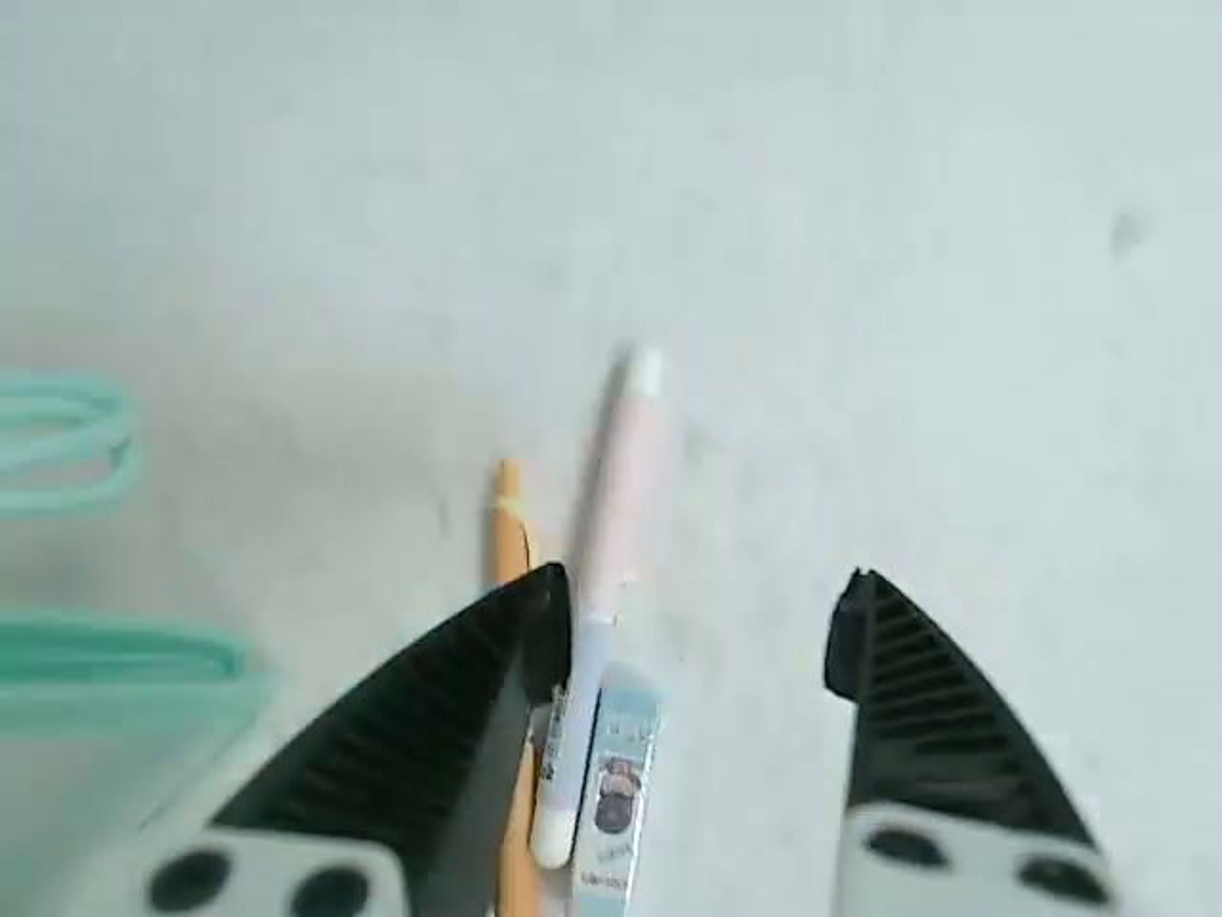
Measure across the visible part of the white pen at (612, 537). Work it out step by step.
Real size ≈ 14.4 cm
Opposite edges: (542, 866), (653, 351)
Size in the image = sqrt((653 - 542)^2 + (866 - 351)^2) = 527 px
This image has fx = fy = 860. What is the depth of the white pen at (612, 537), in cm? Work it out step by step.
Depth = focal length * real size / size in the image = 860 * 14.4 / 527 = 23.5 cm
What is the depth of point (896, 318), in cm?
26.4
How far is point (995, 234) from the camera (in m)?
0.27
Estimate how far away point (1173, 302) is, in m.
0.27
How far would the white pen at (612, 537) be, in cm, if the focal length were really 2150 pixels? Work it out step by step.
Depth = focal length * real size / size in the image = 2150 * 14.4 / 527 = 58.7 cm
